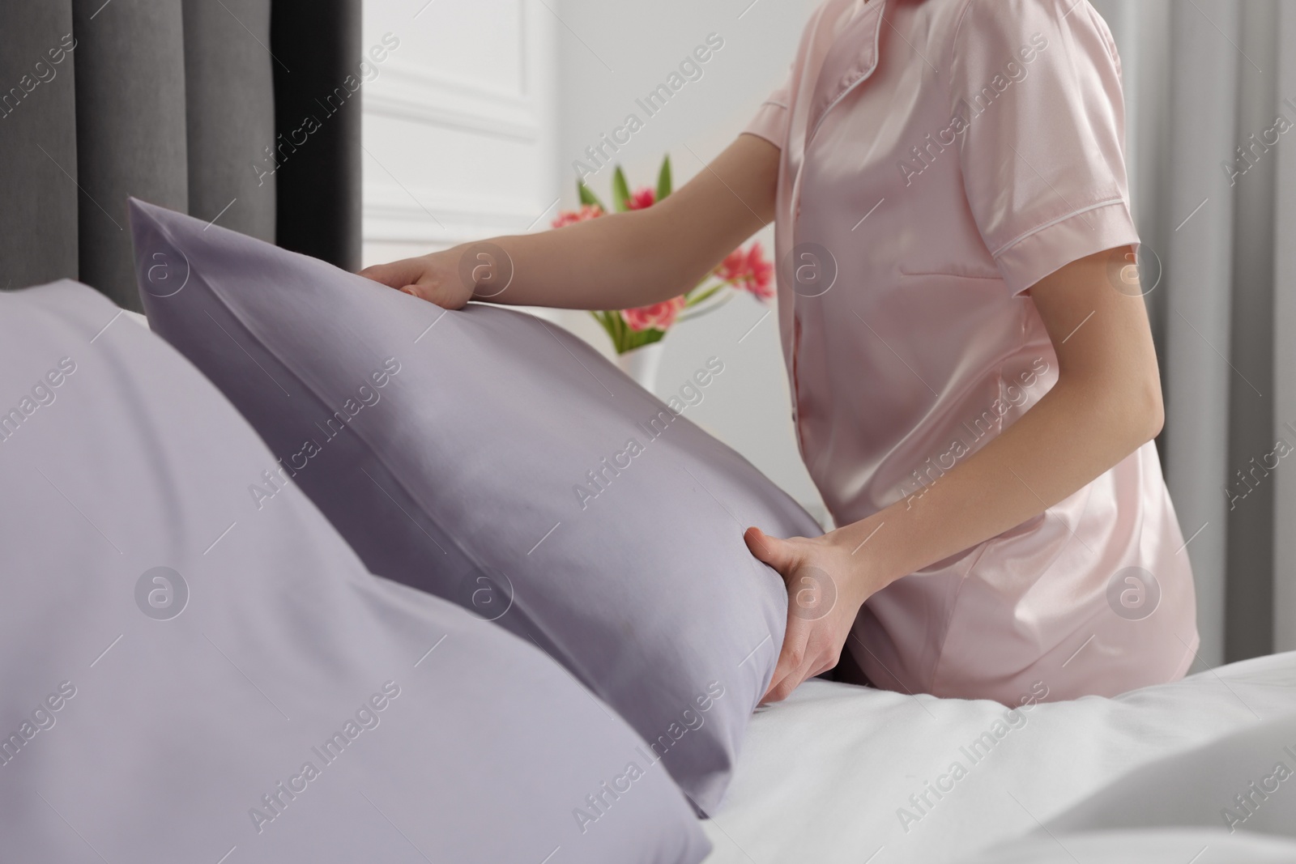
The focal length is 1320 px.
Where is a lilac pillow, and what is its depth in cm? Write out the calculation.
Location: (499, 477)
Edges: (131, 223), (774, 663)
Size in pixels = sqrt((774 - 131)^2 + (663 - 223)^2) = 779 px
Real size ≈ 60.0 cm
Depth = focal length * real size / size in pixels = 1320 * 60.0 / 779 = 101.7 cm
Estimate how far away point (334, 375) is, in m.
1.015
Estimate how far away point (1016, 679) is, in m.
1.292
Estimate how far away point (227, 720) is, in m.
0.714
